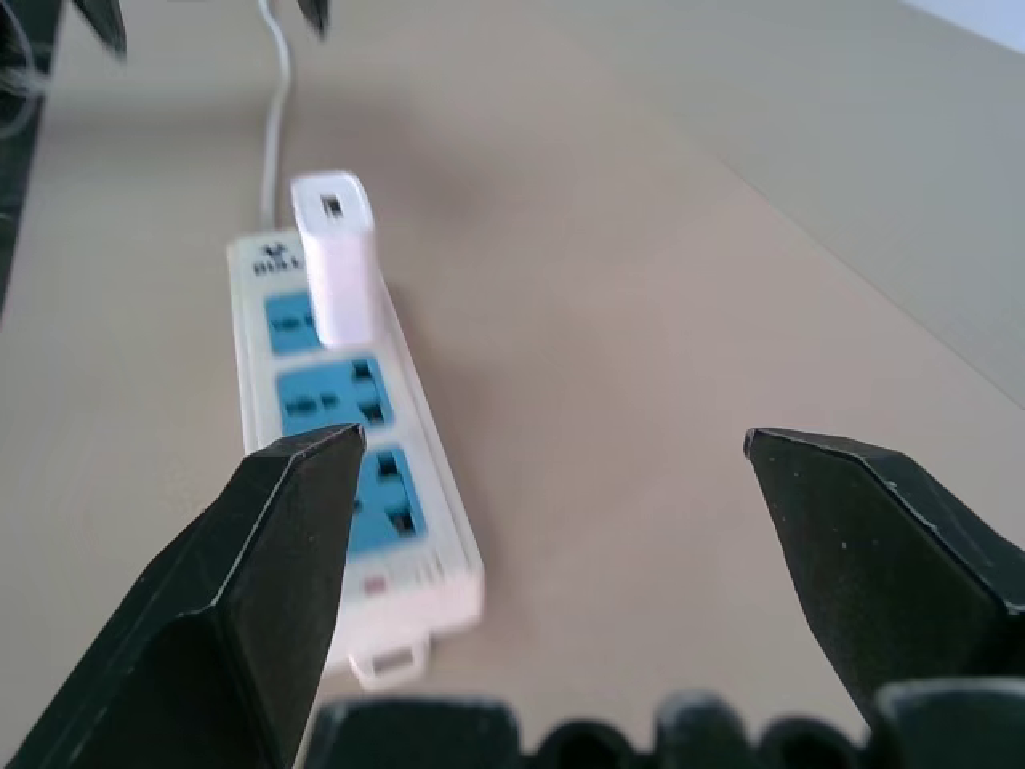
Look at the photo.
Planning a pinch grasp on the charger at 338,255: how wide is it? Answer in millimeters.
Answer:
21 millimeters
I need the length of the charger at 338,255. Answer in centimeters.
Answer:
5.8 centimeters
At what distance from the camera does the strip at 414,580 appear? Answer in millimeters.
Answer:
167 millimeters
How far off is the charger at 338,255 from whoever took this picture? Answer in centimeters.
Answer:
19.5 centimeters
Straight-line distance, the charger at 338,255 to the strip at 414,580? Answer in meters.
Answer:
0.099 meters
